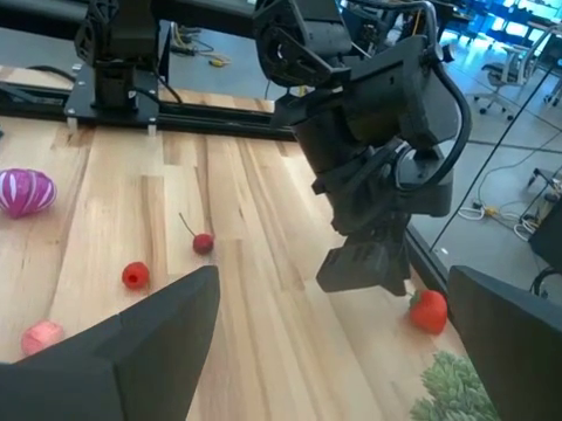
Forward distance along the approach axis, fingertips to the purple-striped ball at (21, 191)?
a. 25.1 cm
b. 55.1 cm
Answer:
a
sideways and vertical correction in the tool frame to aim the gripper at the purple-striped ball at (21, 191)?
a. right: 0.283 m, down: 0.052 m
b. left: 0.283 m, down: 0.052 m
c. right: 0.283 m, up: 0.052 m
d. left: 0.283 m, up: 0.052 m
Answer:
b
